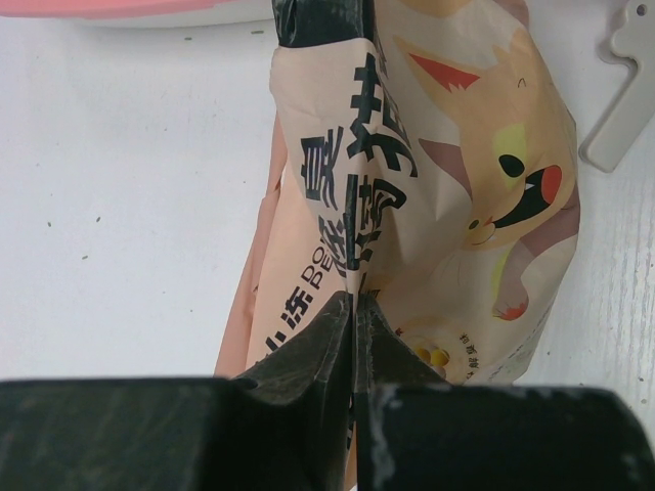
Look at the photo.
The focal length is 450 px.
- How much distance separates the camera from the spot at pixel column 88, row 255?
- approximately 41.3 cm
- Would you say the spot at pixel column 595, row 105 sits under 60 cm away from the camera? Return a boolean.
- true
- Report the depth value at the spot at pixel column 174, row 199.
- approximately 37.1 cm
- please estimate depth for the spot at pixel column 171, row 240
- approximately 37.3 cm
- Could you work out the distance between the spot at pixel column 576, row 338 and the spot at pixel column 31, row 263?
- approximately 47.1 cm
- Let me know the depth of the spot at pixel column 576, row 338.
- approximately 24.5 cm
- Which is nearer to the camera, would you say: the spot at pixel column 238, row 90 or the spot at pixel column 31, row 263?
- the spot at pixel column 238, row 90
